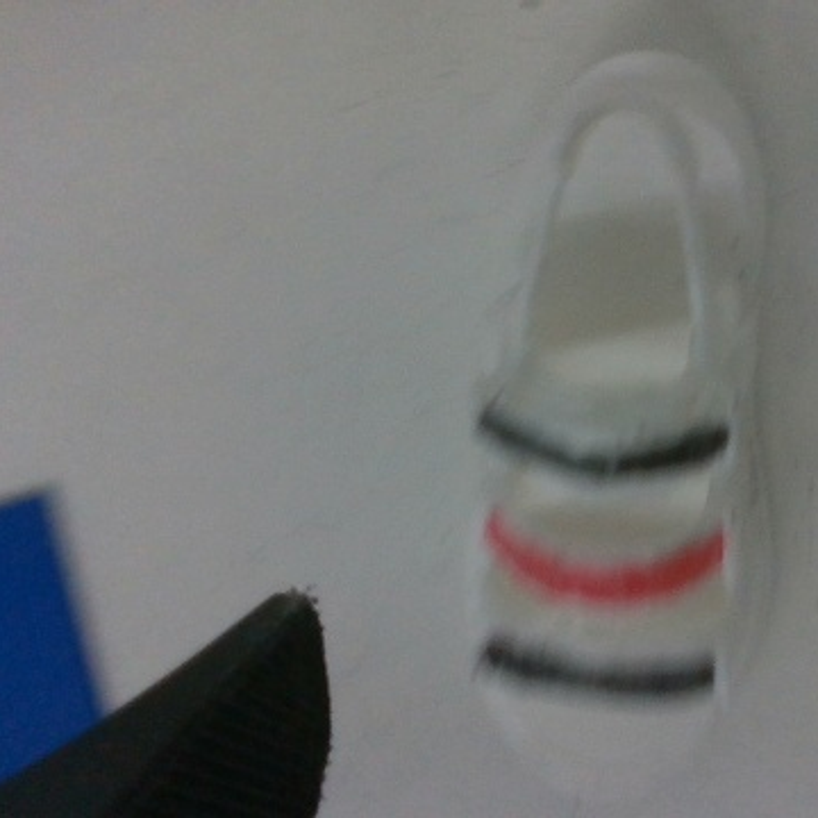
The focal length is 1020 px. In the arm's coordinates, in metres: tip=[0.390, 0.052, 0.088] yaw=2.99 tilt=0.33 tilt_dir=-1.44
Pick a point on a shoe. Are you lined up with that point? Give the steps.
Shoe: pixel (619, 455)
Spot straight below the gripper: (639, 607)
Gap right in the image ≈ -0.004 m
Gap up in the image ≈ 0.023 m
Image right, in the arm's axes = (cos(yaw), sin(yaw)) = (cos(2.99), sin(2.99)) = (-0.989, 0.151)
Image up, in the arm's axes = (-sin(yaw), cos(yaw)) = (-0.151, -0.989)
Move = gap right × image right + gap up × image up = -0.004 × (-0.989, 0.151) + 0.023 × (-0.151, -0.989) = (0.000, -0.023) m
Target = tip + move = (0.390, 0.052) + (0.000, -0.023) = (0.390, 0.029) m
Length of the move = √(0.000² + (-0.023)²) = 0.023 m
Lined up (within 0.02 m)? 0.023 ≥ 0.02, so no
